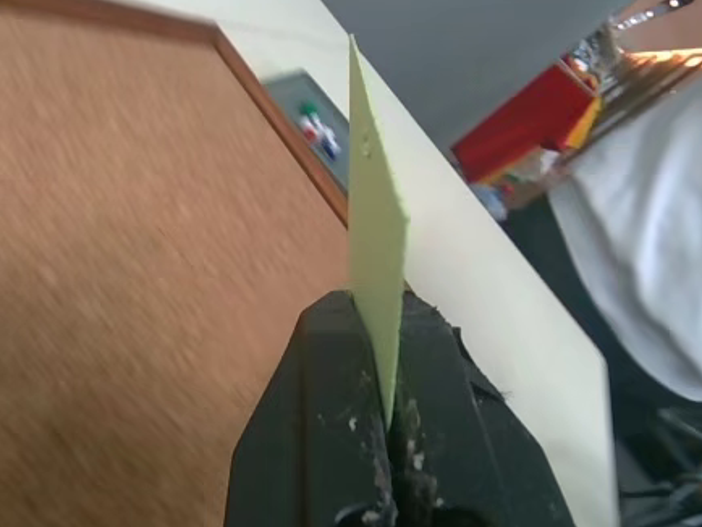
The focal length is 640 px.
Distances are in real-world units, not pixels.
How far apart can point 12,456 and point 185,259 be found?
8.9cm

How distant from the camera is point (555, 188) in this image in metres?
0.824

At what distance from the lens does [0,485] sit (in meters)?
0.116

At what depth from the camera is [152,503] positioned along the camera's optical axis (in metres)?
0.140

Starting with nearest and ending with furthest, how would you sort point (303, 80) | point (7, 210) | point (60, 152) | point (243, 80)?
point (7, 210) < point (60, 152) < point (243, 80) < point (303, 80)

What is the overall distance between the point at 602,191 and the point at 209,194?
0.657m

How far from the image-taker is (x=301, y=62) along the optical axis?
0.471 metres

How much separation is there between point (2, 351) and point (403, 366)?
102mm

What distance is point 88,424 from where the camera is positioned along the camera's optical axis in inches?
5.46

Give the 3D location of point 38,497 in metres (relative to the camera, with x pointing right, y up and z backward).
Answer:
(-0.061, -0.046, -0.121)

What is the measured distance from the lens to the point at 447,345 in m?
0.073

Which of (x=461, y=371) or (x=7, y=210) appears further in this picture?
(x=7, y=210)

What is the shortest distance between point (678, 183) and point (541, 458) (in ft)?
2.483

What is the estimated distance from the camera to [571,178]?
2.673 feet

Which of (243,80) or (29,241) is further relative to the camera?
(243,80)

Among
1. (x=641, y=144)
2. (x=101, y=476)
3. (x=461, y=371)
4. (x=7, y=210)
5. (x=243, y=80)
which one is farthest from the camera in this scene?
(x=641, y=144)

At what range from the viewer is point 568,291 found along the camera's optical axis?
0.807 metres

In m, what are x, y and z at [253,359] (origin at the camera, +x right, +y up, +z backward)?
(-0.030, -0.030, -0.197)

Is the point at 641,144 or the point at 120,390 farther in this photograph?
the point at 641,144

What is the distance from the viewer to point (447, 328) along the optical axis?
2.95 inches

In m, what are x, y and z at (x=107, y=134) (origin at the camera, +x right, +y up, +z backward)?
(-0.081, 0.043, -0.207)

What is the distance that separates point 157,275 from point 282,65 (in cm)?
27.7
